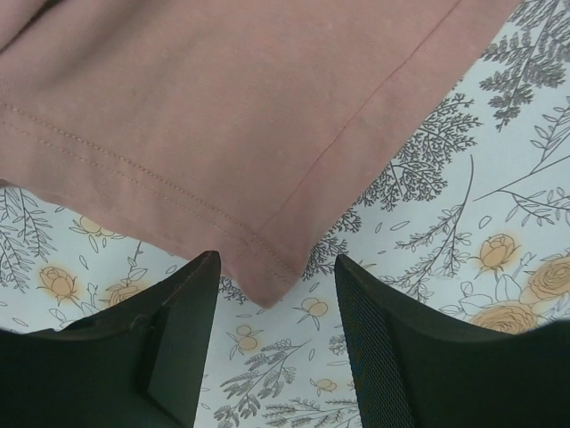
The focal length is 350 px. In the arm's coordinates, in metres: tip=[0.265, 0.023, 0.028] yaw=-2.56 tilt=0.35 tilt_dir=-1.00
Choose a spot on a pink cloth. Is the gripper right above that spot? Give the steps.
Pink cloth: at (223, 125)
Going straight down, the gripper lands at: (275, 239)
Error right in the picture: about -0.020 m
Error up in the picture: about 0.053 m
Picture right, in the arm's axes = (cos(yaw), sin(yaw)) = (cos(-2.56), sin(-2.56)) = (-0.836, -0.549)
Picture up, in the arm's axes = (-sin(yaw), cos(yaw)) = (0.549, -0.836)
Move = error right * picture right + error up * picture up = -0.020 * (-0.836, -0.549) + 0.053 * (0.549, -0.836) = (0.046, -0.033) m
Target = tip + move = (0.265, 0.023) + (0.046, -0.033) = (0.311, -0.010) m
Length of the move = sqrt(0.046^2 + (-0.033)^2) = 0.057 m
Lined up (within 0.02 m)? 0.057 >= 0.02, so no
